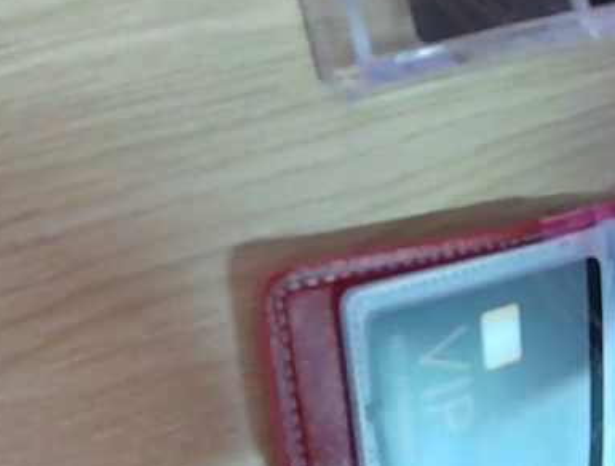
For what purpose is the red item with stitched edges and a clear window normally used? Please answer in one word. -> Storage
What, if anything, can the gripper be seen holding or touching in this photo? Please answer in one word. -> Nothing
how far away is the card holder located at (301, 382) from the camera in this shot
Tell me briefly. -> Looks like 11.6 centimetres.
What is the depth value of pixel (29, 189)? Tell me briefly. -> Around 9.8 centimetres.
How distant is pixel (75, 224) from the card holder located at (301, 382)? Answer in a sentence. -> That's roughly 4.7 centimetres.
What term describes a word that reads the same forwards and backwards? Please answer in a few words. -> A palindrome
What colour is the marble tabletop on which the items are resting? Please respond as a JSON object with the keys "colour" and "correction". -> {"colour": "light brown", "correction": "The tabletop has a wood-grain appearance and does not look like marble."}
